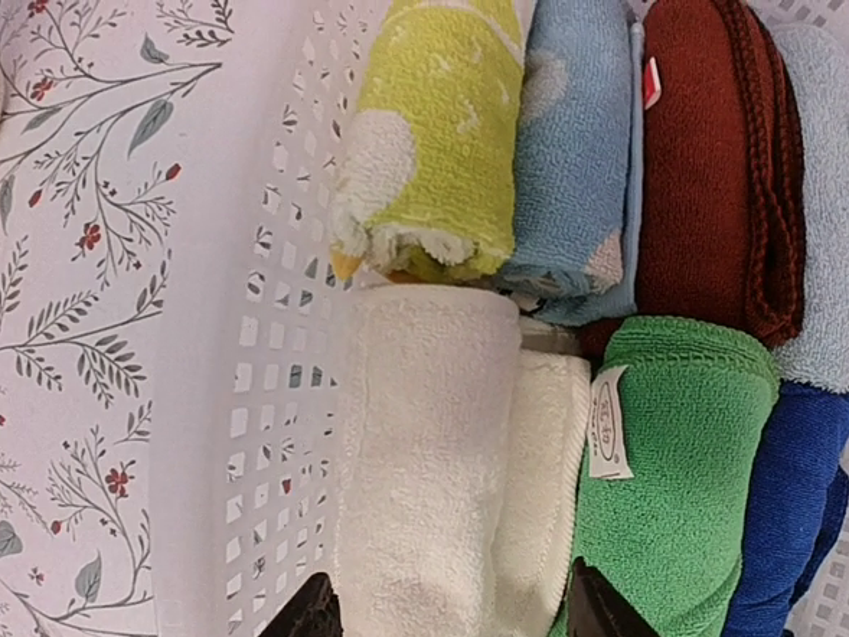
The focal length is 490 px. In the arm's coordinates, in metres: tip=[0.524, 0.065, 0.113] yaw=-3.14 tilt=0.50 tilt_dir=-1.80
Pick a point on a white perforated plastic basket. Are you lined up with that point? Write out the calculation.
White perforated plastic basket: at (241, 453)
Where the gripper would land: (436, 533)
Error right in the image ≈ -0.047 m
Error up in the image ≈ 0.028 m
Image right, in the arm's axes = (cos(yaw), sin(yaw)) = (cos(-3.14), sin(-3.14)) = (-1.000, -0.002)
Image up, in the arm's axes = (-sin(yaw), cos(yaw)) = (0.002, -1.000)
Move = error right · image right + error up · image up = -0.047 · (-1.000, -0.002) + 0.028 · (0.002, -1.000) = (0.047, -0.028) m
Target = tip + move = (0.524, 0.065) + (0.047, -0.028) = (0.571, 0.037) m
Length of the move = √(0.047² + (-0.028)²) = 0.055 m
Lined up (within 0.02 m)? 0.055 ≥ 0.02, so no
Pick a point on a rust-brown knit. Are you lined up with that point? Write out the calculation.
Rust-brown knit: at (722, 231)
Where the gripper would land: (436, 533)
Error right in the image ≈ 0.095 m
Error up in the image ≈ 0.089 m
Image right, in the arm's axes = (cos(yaw), sin(yaw)) = (cos(-3.14), sin(-3.14)) = (-1.000, -0.002)
Image up, in the arm's axes = (-sin(yaw), cos(yaw)) = (0.002, -1.000)
Move = error right · image right + error up · image up = 0.095 · (-1.000, -0.002) + 0.089 · (0.002, -1.000) = (-0.095, -0.089) m
Target = tip + move = (0.524, 0.065) + (-0.095, -0.089) = (0.429, -0.024) m
Length of the move = √((-0.095)² + (-0.089)²) = 0.130 m
Lined up (within 0.02 m)? 0.130 ≥ 0.02, so no
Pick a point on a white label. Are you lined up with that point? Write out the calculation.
White label: at (607, 431)
Where the gripper would land: (436, 533)
Error right in the image ≈ 0.055 m
Error up in the image ≈ 0.026 m
Image right, in the arm's axes = (cos(yaw), sin(yaw)) = (cos(-3.14), sin(-3.14)) = (-1.000, -0.002)
Image up, in the arm's axes = (-sin(yaw), cos(yaw)) = (0.002, -1.000)
Move = error right · image right + error up · image up = 0.055 · (-1.000, -0.002) + 0.026 · (0.002, -1.000) = (-0.055, -0.026) m
Target = tip + move = (0.524, 0.065) + (-0.055, -0.026) = (0.469, 0.039) m
Length of the move = √((-0.055)² + (-0.026)²) = 0.061 m
Lined up (within 0.02 m)? 0.061 ≥ 0.02, so no
